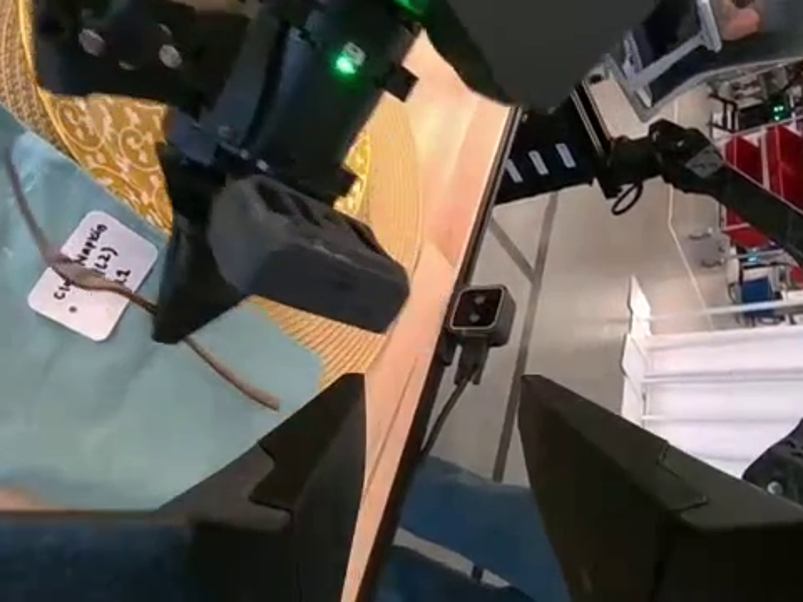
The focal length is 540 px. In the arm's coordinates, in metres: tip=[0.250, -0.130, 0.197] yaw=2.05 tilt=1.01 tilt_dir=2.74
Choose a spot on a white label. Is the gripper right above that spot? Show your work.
White label: pixel (106, 244)
Going straight down, the gripper lands at: (59, 417)
Gap right in the image ~ 0.007 m
Gap up in the image ~ 0.079 m
Image right, in the arm's axes = (cos(yaw), sin(yaw)) = (cos(2.05), sin(2.05)) = (-0.461, 0.887)
Image up, in the arm's axes = (-sin(yaw), cos(yaw)) = (-0.887, -0.461)
Move = gap right * image right + gap up * image up = 0.007 * (-0.461, 0.887) + 0.079 * (-0.887, -0.461) = (-0.073, -0.030) m
New position = tip + move = (0.250, -0.130) + (-0.073, -0.030) = (0.177, -0.160) m
Length of the move = sqrt((-0.073)**2 + (-0.030)**2) = 0.079 m
Lined up (within 0.02 m)? 0.079 >= 0.02, so no
